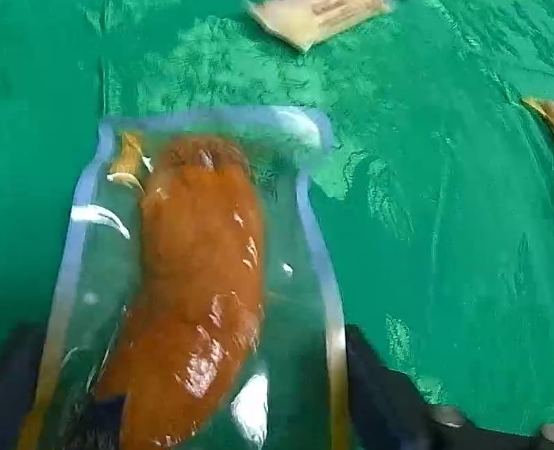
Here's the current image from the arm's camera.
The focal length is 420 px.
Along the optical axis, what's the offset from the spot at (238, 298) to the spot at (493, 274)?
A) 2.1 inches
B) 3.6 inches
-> A
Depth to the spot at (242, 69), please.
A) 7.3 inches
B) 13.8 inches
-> A
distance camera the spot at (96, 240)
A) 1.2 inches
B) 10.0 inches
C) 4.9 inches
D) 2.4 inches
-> C
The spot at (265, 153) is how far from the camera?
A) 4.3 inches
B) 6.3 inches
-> B
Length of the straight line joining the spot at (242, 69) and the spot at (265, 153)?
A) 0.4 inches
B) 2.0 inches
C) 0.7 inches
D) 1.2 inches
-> B
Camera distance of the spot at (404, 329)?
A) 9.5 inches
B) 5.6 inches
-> B
